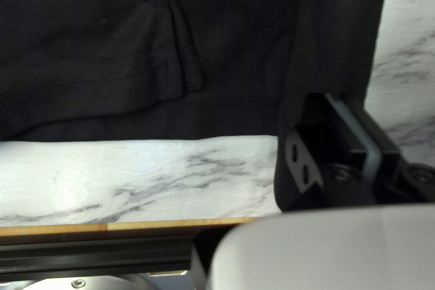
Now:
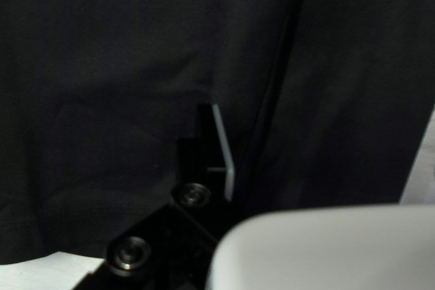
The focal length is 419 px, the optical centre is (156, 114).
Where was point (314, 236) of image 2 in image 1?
on the gripper
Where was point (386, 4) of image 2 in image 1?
out of view
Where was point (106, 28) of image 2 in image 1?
out of view
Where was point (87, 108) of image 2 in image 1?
out of view
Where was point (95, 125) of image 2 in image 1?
out of view
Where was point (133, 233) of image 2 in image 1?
on the gripper
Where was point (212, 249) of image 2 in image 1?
on the gripper
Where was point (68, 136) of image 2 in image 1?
out of view
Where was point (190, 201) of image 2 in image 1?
on the gripper
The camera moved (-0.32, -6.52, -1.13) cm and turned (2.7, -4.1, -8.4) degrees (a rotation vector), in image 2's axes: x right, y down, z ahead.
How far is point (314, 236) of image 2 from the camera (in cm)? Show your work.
In image 1: it moves with the camera, so can't triangulate
Depth ~ 7.5 cm
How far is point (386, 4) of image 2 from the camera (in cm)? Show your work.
In image 1: out of view, so can't triangulate
Depth ~ 18.1 cm
